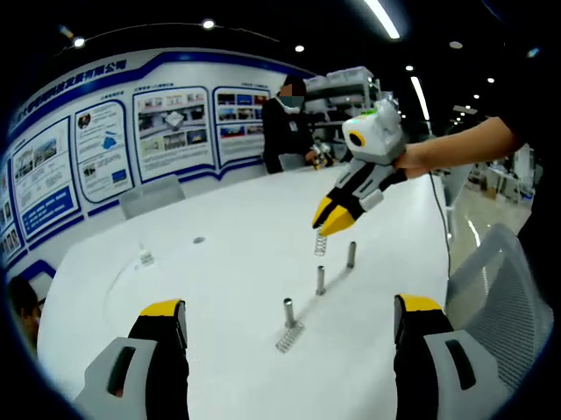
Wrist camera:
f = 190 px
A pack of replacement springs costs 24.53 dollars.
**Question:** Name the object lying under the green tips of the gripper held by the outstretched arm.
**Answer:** The tips of that gripper are yellow, not green.

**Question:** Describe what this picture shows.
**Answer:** A wide-angle view of a white table with upright metal pins and small springs, where a hand-held gripper with yellow tips is being used in a room with poster-covered walls.

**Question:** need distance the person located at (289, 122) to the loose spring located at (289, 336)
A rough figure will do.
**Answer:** 1526 mm

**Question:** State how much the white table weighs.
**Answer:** The photo can't show that.

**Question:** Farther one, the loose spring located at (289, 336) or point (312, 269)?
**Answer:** Point (312, 269)

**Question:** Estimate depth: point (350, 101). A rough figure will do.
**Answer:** 3027 mm

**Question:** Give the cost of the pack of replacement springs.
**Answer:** 24.53 dollars

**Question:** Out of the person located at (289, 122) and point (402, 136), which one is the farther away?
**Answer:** The person located at (289, 122)

